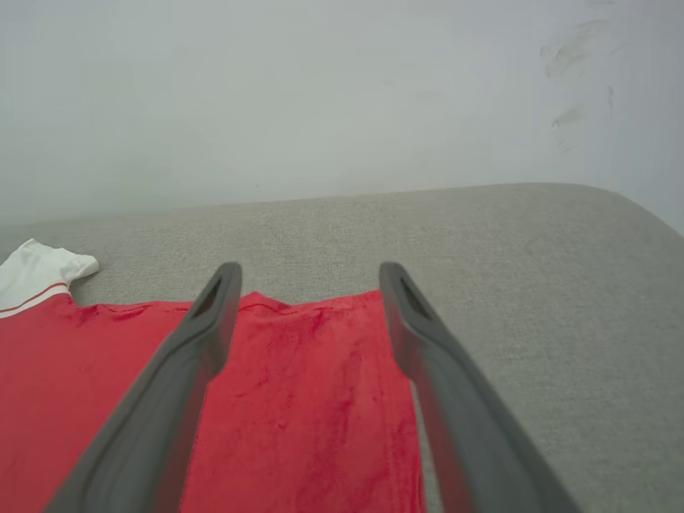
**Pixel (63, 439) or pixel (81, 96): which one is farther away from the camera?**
Pixel (81, 96).

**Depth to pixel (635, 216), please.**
I'd say 36.5 centimeters.

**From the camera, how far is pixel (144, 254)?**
Around 33.9 centimeters.

